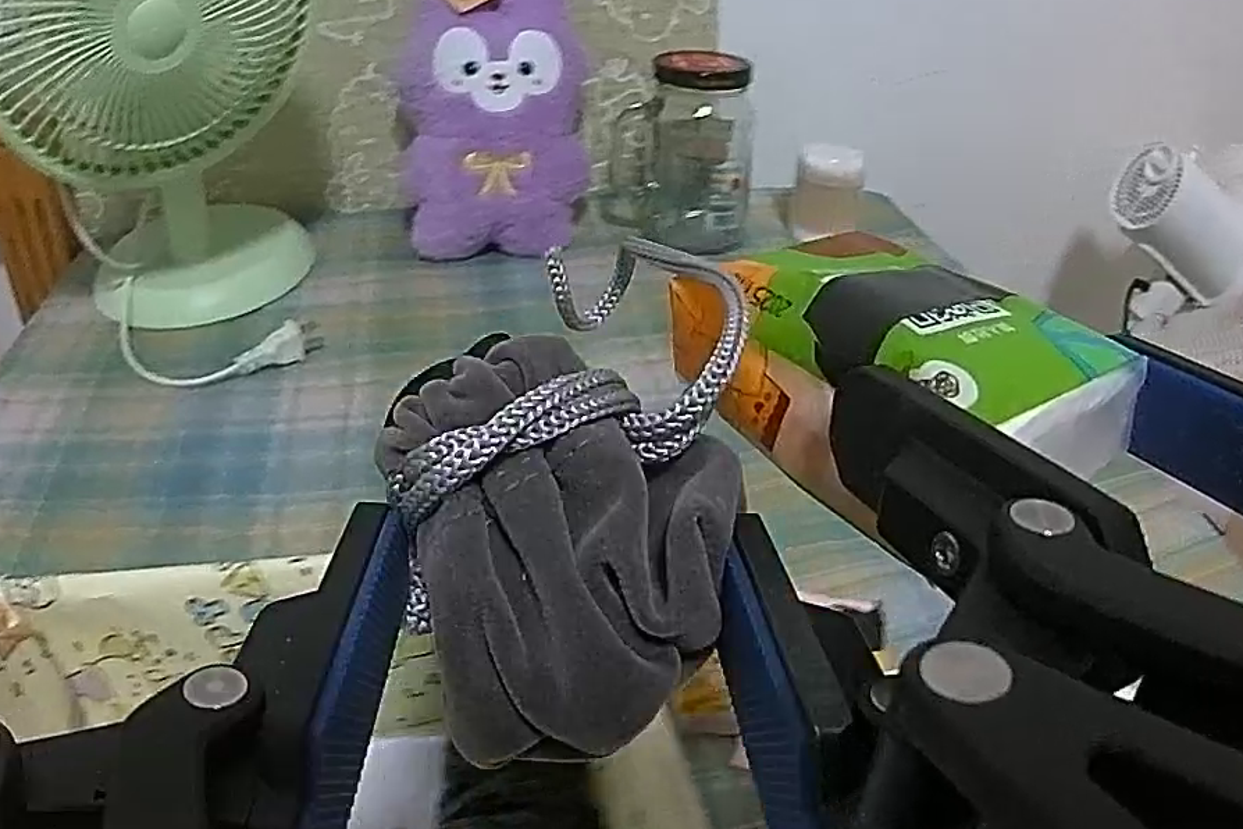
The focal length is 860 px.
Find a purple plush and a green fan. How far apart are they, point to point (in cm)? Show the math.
Purple plush: pixel (490, 84), depth ≈ 58.9 cm
Green fan: pixel (135, 21), depth ≈ 40.7 cm
Offset in the image plane ≈ 18.2 cm
Depth offset = 58.9 − 40.7 = 18.2 cm
Distance = √(offset in the image plane² + depth offset²) = √(18.2² + 18.2²) = 25.7 cm
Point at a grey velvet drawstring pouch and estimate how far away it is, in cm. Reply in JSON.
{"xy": [576, 566], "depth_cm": 10.5}
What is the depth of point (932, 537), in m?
0.09
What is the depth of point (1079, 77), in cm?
73.7
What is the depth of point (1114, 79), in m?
0.74
